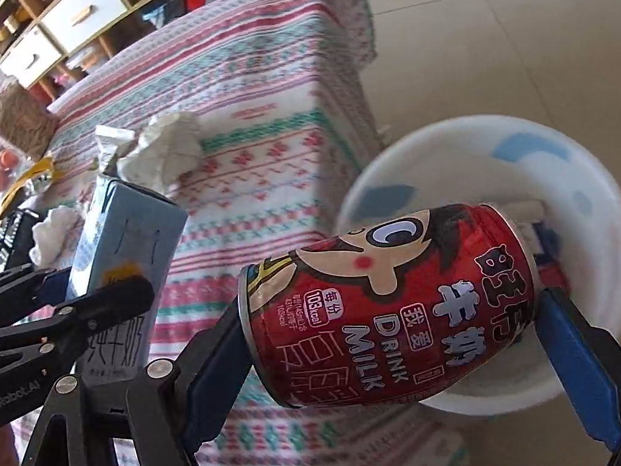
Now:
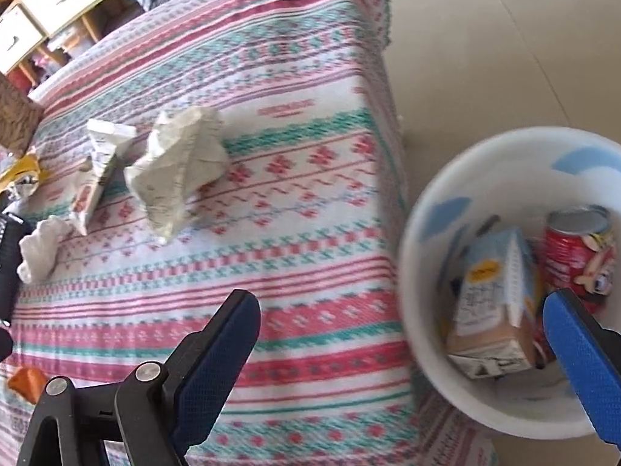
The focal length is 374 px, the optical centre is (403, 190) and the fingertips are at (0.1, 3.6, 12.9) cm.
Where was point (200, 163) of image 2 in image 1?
[177, 155]
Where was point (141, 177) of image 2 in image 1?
[129, 166]
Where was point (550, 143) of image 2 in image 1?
[486, 130]
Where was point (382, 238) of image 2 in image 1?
[318, 216]
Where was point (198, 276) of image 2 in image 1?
[171, 250]
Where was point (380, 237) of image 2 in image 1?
[316, 215]
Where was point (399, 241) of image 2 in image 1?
[334, 218]
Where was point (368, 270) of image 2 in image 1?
[303, 241]
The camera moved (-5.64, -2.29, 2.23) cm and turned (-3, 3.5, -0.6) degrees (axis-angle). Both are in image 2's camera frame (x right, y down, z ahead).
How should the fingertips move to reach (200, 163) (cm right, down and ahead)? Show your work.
Match in image 1: (177, 155)
Lens distortion: too large to triangulate
Estimated depth ≈ 20.3 cm
Right of the camera ≈ -12.3 cm
Down from the camera ≈ -1.7 cm
Offset = (right, down, depth) − fingertips = (-12.3, -1.7, 20.3) − (0.1, 3.6, 12.9) = (-12.4, -5.3, 7.4) cm
Between the fingers? no
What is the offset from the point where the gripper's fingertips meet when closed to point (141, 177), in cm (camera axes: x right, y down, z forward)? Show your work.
Match in image 1: (129, 166)
Lens distortion: too large to triangulate
Estimated depth ≈ 17.9 cm
Right of the camera ≈ -15.3 cm
Down from the camera ≈ -0.8 cm
Offset = (right, down, depth) − fingertips = (-15.3, -0.8, 17.9) − (0.1, 3.6, 12.9) = (-15.4, -4.4, 5.0) cm
Between the fingers? no
